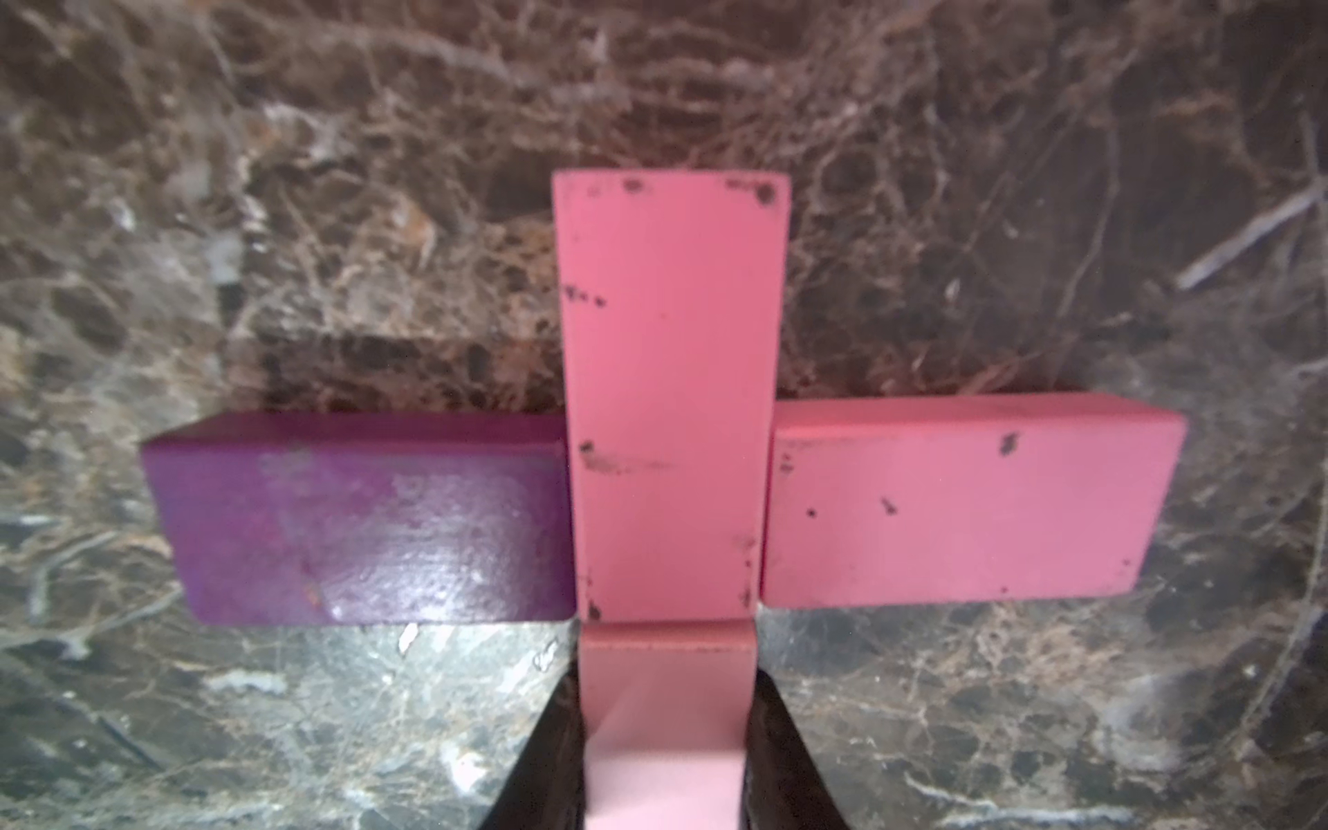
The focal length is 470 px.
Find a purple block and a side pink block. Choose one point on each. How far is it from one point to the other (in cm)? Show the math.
Purple block: pixel (360, 517), depth ≈ 6.9 cm
Side pink block: pixel (963, 503), depth ≈ 7.1 cm
Difference across the image ≈ 9.0 cm
Depth difference = 7.1 - 6.9 = 0.2 cm
Distance = √(difference across the image² + depth difference²) = √(9.0² + 0.2²) = 9.0 cm
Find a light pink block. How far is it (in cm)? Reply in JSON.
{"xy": [665, 748], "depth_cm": 8.2}
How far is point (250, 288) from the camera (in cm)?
7.2
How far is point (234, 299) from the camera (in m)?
0.072
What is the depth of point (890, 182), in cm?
7.0
